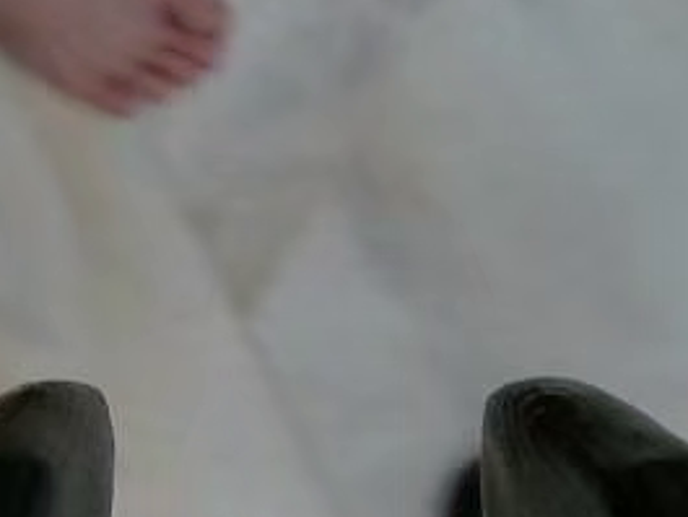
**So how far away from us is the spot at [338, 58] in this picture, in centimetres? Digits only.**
70.4

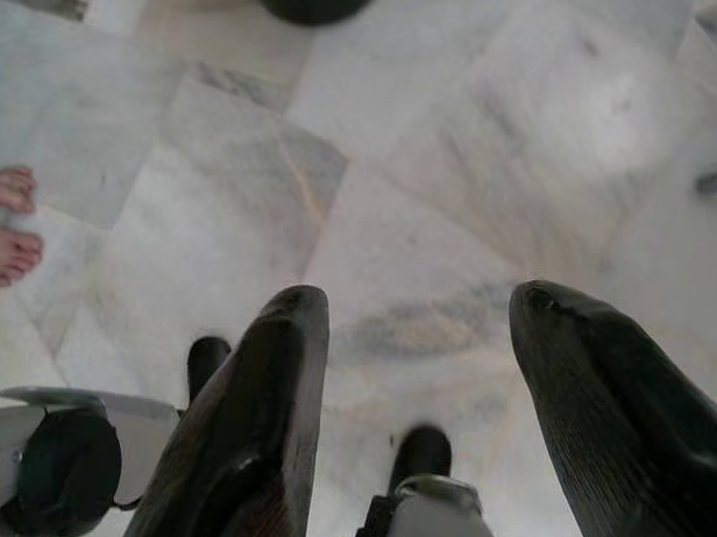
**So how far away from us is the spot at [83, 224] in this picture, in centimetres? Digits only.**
78.0

